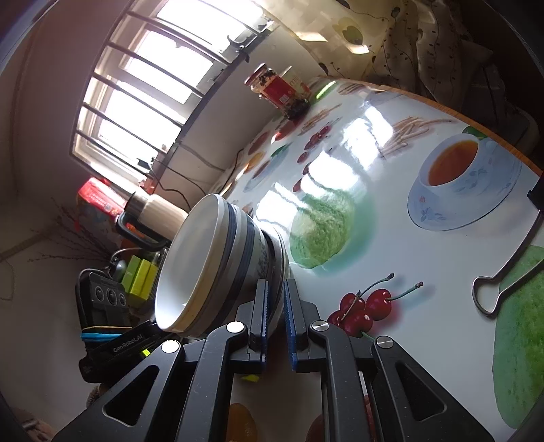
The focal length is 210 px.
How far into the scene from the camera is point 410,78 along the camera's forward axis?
277 millimetres

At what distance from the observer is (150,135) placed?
65.5 cm

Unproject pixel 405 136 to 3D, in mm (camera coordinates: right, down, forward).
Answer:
(115, -81, 139)

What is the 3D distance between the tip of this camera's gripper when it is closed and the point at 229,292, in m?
0.028

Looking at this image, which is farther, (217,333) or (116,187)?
(116,187)

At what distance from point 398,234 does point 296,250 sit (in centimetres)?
9.6

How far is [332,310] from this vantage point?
0.129 metres

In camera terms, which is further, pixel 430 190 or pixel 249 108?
pixel 249 108

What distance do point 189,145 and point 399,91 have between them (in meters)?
0.696

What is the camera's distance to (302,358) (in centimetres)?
6.5

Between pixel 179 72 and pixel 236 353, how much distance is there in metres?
0.845

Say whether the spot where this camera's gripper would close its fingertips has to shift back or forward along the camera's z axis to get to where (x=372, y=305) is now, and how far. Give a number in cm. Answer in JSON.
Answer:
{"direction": "back", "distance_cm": 2.1}

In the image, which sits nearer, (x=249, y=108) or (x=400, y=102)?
(x=400, y=102)

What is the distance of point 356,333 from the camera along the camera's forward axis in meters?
0.106

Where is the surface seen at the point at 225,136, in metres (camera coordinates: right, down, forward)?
(-0.159, -0.327, 0.660)

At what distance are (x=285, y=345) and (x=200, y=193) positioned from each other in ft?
2.548

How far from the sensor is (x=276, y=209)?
0.860 feet

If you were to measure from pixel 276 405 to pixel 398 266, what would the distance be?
12.9 centimetres

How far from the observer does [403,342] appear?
0.081 metres

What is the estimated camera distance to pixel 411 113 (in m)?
0.141

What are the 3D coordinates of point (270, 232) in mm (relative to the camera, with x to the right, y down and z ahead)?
(-1, 1, 157)

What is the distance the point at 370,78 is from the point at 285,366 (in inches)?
22.39

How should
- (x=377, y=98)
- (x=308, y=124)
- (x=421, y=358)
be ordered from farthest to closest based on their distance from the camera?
1. (x=308, y=124)
2. (x=377, y=98)
3. (x=421, y=358)

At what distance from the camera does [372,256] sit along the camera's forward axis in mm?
125

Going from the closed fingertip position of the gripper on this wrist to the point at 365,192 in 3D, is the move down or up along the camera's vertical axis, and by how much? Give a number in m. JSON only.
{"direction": "up", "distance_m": 0.068}

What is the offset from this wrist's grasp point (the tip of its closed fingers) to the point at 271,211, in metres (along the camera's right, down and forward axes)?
(-0.002, -0.062, 0.141)

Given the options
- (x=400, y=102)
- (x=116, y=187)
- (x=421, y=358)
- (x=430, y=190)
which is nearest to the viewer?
(x=421, y=358)
